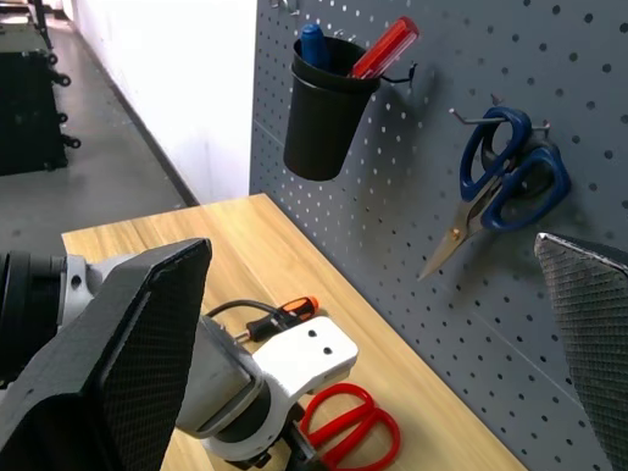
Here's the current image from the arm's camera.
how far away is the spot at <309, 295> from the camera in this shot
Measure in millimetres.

I'd estimate 585 millimetres.

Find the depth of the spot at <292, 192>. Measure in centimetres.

About 73.2 centimetres from the camera.

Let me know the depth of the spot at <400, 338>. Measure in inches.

Estimated at 21.7 inches.

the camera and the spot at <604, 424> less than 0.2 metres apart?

Yes.

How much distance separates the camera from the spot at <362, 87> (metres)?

Roughly 0.410 metres from the viewpoint.

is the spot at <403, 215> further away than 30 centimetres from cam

Yes.

